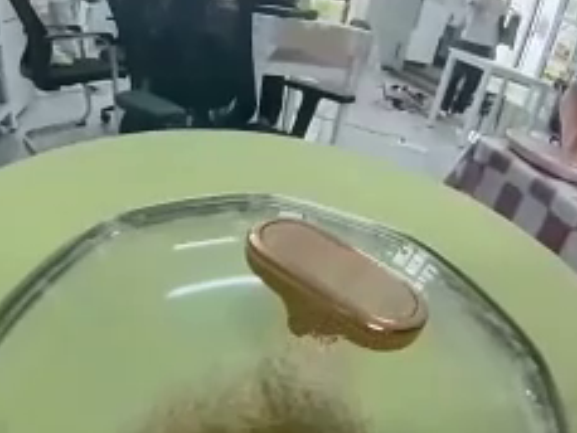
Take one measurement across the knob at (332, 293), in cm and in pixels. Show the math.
True size ≈ 6.8 cm
Opposite edges: (248, 244), (413, 341)
Apparent size = √((413 − 248)² + (341 − 244)²) = 191 px
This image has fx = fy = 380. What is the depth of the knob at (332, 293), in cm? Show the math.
Distance from the camera = focal length × true size ÷ apparent size = 380 × 6.8 ÷ 191 = 13.5 cm
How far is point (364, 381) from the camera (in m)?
0.183
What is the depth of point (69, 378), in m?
0.165
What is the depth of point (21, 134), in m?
2.158
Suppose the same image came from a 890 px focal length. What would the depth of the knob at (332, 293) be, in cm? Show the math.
Distance from the camera = focal length × true size ÷ apparent size = 890 × 6.8 ÷ 191 = 31.7 cm
